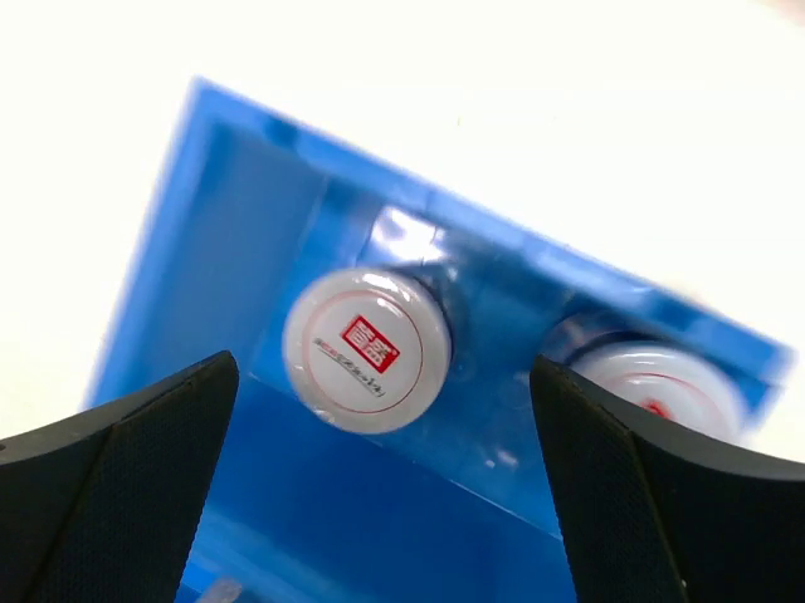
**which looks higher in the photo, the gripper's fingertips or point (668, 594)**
The gripper's fingertips.

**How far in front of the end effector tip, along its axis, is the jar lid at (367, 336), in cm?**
Roughly 2.5 cm.

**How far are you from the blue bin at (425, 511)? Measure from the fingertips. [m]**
Approximately 0.134 m.

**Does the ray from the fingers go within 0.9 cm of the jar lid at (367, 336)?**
no

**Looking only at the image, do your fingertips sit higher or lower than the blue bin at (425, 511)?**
Higher.

